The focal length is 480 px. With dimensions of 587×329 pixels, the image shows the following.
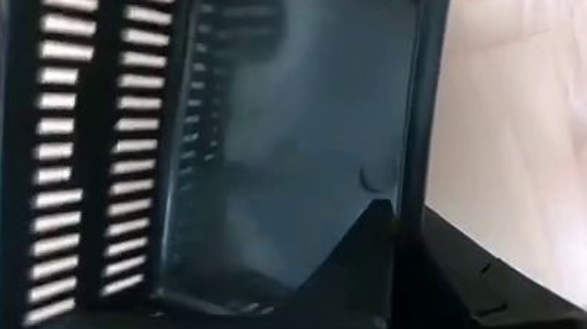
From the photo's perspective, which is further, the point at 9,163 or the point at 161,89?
the point at 161,89

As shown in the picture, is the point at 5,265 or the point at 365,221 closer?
the point at 365,221

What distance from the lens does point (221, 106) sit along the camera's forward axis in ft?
0.54

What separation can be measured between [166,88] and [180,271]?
6.6 centimetres

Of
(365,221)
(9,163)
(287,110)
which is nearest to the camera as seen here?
(365,221)

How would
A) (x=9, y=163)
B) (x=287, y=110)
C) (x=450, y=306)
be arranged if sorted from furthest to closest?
(x=287, y=110), (x=9, y=163), (x=450, y=306)

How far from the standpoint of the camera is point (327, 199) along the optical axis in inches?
6.35

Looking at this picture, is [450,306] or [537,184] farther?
[537,184]

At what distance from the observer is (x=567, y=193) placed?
137 millimetres

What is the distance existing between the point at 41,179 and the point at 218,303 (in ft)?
0.25

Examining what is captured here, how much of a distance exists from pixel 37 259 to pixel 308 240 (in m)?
0.08

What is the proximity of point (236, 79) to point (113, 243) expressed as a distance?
0.07 metres

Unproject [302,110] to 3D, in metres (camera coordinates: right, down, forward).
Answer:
(0.003, -0.018, 0.158)

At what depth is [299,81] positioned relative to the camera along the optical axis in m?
0.16

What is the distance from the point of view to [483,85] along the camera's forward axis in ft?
0.46

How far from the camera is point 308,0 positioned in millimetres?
149

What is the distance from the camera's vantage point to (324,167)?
159 mm

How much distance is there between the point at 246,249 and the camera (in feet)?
0.57

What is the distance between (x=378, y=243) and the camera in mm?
79

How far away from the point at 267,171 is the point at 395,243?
3.54 inches

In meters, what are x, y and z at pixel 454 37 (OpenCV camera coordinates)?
(0.051, -0.040, 0.141)

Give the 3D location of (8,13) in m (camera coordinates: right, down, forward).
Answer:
(-0.070, -0.037, 0.122)

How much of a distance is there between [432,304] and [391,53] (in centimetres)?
9.1
